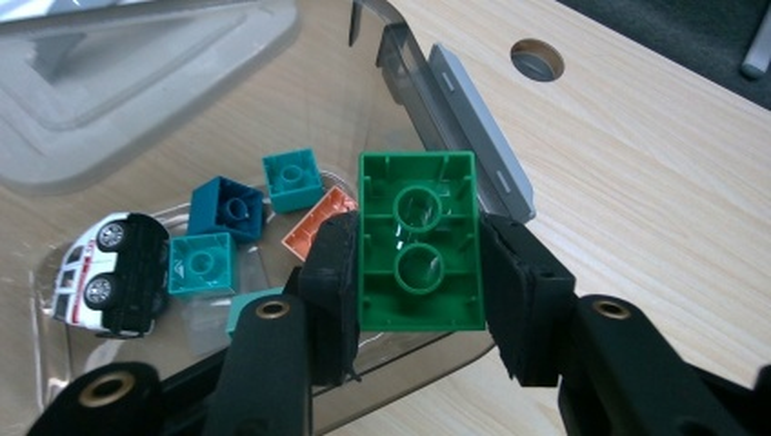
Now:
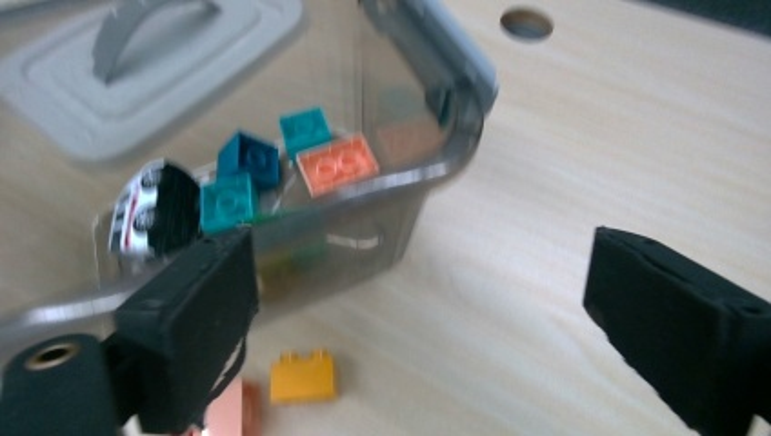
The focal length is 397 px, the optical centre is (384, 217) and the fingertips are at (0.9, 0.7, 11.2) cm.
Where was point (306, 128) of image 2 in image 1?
[293, 173]
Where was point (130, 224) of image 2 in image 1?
[80, 289]
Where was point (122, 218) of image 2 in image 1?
[72, 277]
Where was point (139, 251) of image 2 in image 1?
[89, 326]
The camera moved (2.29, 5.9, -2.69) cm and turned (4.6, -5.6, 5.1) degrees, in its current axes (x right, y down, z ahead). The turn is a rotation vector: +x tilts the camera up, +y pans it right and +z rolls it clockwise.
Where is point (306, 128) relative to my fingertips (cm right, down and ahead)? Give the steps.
Same point in image 1: (293, 173)
Lens distortion: small
Without the rotation = (293, 173) rotated by (-4.6, 5.6, -5.1) degrees = (331, 212)
Disparity in y = 212 - 128 = 84 px
Pixels from centre = 212 - 217 = -5 px
Depth = (focal length · move down - pixels from centre · move ahead) / disparity = (397 · 5.9 - (-5) · (-2.69)) / 84 = (2342.3 - 13.45) / 84 = 2328.85 / 84 = 27.7 cm
Right of the camera = (x - centre x) · depth / focal length = (306 - 384) · 27.7 / 397 = -5.4 cm
Down from the camera = (y - centre y) · depth / focal length = (128 - 217) · 27.7 / 397 = -6.2 cm
Offset = (right, down, depth) - fingertips = (-5.4, -6.2, 27.7) - (0.9, 0.7, 11.2) = (-6.3, -6.9, 16.5) cm
Between the fingers? no
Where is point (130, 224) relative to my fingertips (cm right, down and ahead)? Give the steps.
Same point in image 1: (80, 289)
Lens distortion: small
Without the rotation = (80, 289) rotated by (-4.6, 5.6, -5.1) degrees = (141, 341)
Disparity in y = 341 - 224 = 117 px
Pixels from centre = 341 - 217 = 124 px
Depth = (focal length · move down - pixels from centre · move ahead) / disparity = (397 · 5.9 - 124 · (-2.69)) / 117 = (2342.3 - (-333.56)) / 117 = 2675.86 / 117 = 22.9 cm
Right of the camera ≈ -14.9 cm
Down from the camera ≈ 0.4 cm
Offset = (right, down, depth) - fingertips = (-14.9, 0.4, 22.9) - (0.9, 0.7, 11.2) = (-15.8, -0.3, 11.7) cm
Between the fingers? no
